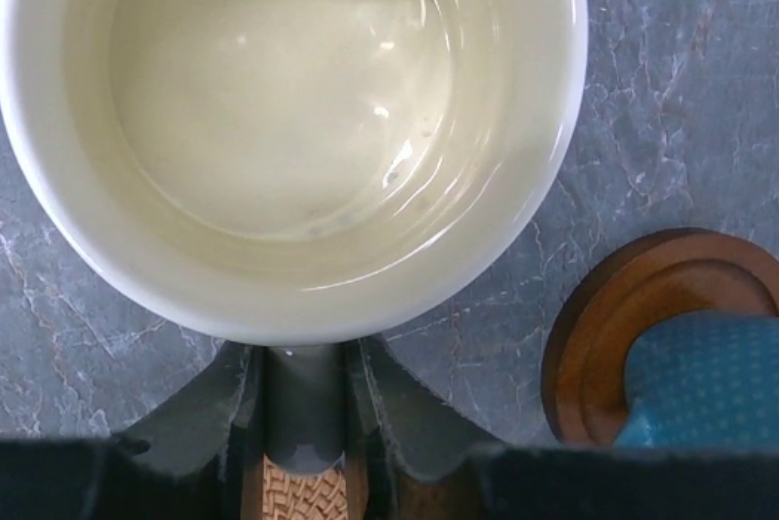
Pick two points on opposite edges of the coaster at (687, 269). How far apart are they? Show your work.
Actual size ≈ 10.0 cm
Edge pixels: (541, 394), (762, 249)
Size in pixels = √((762 − 541)² + (394 − 249)²) = 264 px
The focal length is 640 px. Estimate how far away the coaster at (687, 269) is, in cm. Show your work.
Depth = focal length × actual size / size in pixels = 640 × 10.0 / 264 = 24.2 cm
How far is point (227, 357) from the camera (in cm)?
11.1
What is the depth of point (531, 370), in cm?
24.9
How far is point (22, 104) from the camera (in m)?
0.093
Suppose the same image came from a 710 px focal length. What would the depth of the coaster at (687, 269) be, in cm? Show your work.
Depth = focal length × actual size / size in pixels = 710 × 10.0 / 264 = 26.9 cm
